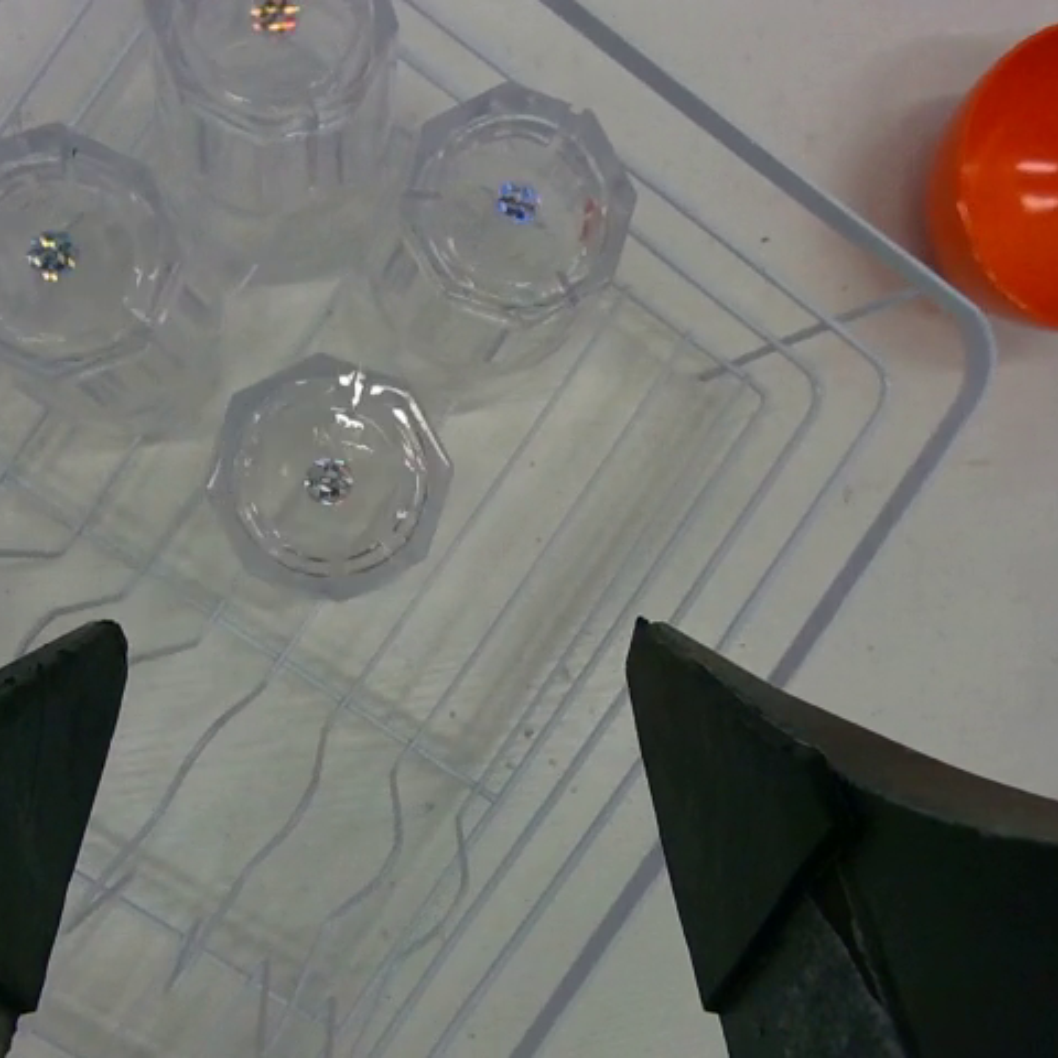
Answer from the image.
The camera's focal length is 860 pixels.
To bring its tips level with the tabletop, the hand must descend 0.196 m.
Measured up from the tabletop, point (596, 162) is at 0.108 m.
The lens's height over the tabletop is 0.342 m.
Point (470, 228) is 0.108 m above the tabletop.
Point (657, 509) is 0.000 m above the tabletop.
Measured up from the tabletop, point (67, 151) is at 0.109 m.
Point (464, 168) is 0.108 m above the tabletop.
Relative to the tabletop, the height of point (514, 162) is 0.107 m.
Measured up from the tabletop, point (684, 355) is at 0.000 m.
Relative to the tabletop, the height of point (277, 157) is 0.102 m.
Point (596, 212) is 0.108 m above the tabletop.
